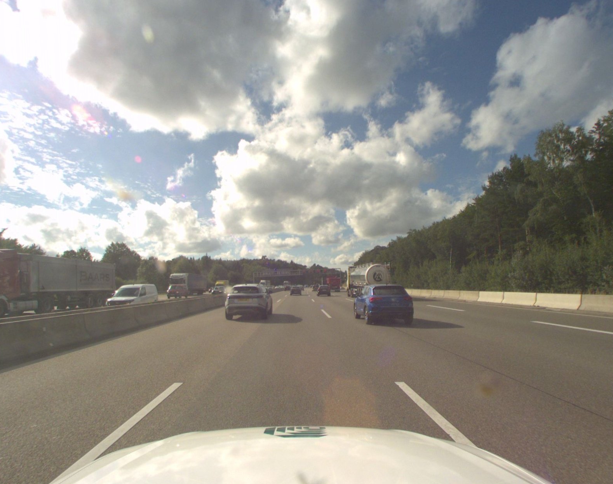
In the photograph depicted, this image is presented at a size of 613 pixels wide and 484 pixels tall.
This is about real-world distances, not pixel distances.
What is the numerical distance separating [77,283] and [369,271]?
2397 centimetres

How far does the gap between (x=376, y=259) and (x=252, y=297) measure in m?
21.7

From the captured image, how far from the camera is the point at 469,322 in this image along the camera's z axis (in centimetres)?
1461

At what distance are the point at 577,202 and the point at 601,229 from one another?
16.2ft

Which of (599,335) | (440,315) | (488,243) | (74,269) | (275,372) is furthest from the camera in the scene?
(488,243)

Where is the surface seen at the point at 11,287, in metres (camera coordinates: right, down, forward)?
(-16.76, 2.58, 20.42)

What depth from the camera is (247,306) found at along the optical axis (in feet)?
49.1

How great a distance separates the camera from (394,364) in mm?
7014

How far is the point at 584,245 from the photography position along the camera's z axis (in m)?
45.3

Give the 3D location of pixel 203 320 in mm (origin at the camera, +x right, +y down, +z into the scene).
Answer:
(-4781, 3596, 16912)

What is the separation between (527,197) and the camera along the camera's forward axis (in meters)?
56.4

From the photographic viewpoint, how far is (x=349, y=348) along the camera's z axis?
28.9 ft

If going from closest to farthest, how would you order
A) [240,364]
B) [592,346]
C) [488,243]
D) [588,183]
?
1. [240,364]
2. [592,346]
3. [588,183]
4. [488,243]

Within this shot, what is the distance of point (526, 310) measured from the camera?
20.1 m

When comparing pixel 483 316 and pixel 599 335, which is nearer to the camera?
pixel 599 335

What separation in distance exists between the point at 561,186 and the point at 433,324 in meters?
53.1

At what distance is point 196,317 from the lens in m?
18.4

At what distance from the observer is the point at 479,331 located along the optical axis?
39.1ft

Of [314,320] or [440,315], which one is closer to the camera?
[314,320]

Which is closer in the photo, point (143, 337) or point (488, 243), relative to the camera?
point (143, 337)

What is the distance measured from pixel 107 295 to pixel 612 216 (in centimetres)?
6015

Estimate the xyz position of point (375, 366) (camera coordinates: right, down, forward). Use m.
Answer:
(1.26, 2.28, 6.78)

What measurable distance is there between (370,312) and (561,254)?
144 feet
